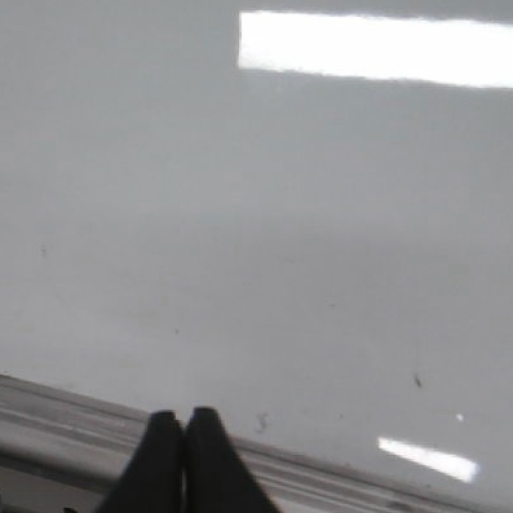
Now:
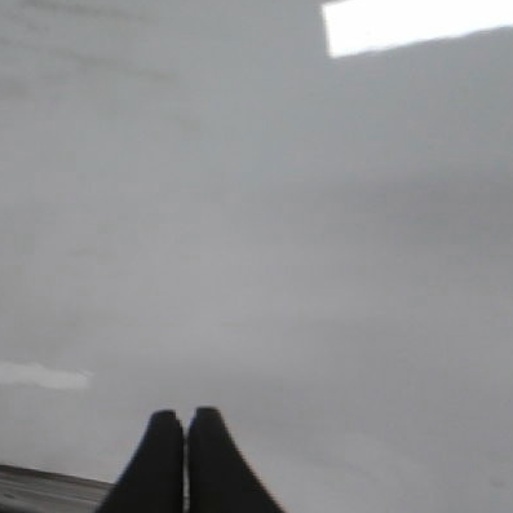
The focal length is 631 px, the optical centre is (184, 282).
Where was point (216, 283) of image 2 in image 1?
[78, 84]
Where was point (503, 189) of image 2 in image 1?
[472, 6]
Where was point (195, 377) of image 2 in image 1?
[24, 208]
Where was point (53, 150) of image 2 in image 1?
out of view
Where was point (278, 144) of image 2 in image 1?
out of view
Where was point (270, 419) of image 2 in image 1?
[116, 273]
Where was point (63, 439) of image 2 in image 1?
out of view
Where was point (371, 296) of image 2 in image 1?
[281, 125]
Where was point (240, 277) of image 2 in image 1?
[113, 80]
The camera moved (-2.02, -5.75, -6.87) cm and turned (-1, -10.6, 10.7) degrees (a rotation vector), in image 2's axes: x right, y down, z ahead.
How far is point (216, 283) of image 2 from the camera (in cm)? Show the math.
Same point in image 1: (78, 84)
Lens distortion: small
With the camera's turn undone = (78, 84) rotated by (1, 10.6, -10.7) degrees = (159, 88)
Parallax in y = 88 - 283 = -195 px
Pixels from centre = 88 - 282 = -194 px
Depth = (focal length · move down - pixels from centre · move ahead) / parallax = (631 · (-5.75) - (-194) · (-6.87)) / (-195) = (-3628.25 - 1332.78) / (-195) = -4961.03 / (-195) = 25.4 cm
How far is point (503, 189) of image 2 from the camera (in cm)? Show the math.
Same point in image 1: (472, 6)
Lens distortion: small
With the camera's turn undone = (472, 6) rotated by (1, 10.6, -10.7) degrees = (564, -103)
Parallax in y = -103 - 189 = -292 px
Pixels from centre = -103 - 282 = -385 px
Depth = (focal length · move down - pixels from centre · move ahead) / parallax = (631 · (-5.75) - (-385) · (-6.87)) / (-292) = (-3628.25 - 2644.95) / (-292) = -6273.2 / (-292) = 21.5 cm
